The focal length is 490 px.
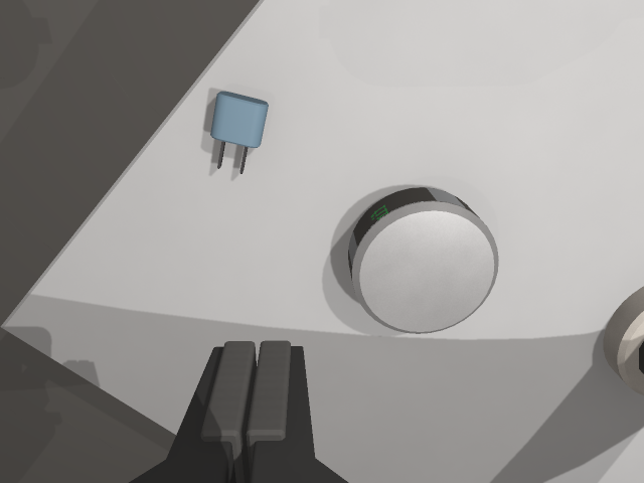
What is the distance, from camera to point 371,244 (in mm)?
270

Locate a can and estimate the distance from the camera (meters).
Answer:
(422, 261), 0.275 meters

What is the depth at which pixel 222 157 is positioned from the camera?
0.28m

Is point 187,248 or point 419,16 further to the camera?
point 187,248

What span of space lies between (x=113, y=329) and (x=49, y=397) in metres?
0.96

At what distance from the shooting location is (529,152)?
0.948ft

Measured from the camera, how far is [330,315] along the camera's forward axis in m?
0.33

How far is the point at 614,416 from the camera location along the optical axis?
37.1 centimetres

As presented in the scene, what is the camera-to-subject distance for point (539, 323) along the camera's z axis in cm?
33.6

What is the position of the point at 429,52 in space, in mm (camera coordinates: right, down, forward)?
(58, -102, 266)

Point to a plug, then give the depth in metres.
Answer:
(238, 122), 0.258 metres

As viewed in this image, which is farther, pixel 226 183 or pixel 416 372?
pixel 416 372

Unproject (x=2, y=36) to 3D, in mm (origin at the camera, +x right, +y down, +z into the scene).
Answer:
(-531, -340, 813)

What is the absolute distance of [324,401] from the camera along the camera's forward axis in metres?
0.36

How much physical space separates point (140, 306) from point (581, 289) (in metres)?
0.29

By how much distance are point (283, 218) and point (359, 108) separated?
80 millimetres

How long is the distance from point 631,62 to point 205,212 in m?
0.26

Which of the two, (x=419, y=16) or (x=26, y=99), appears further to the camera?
(x=26, y=99)

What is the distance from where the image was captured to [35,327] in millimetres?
324
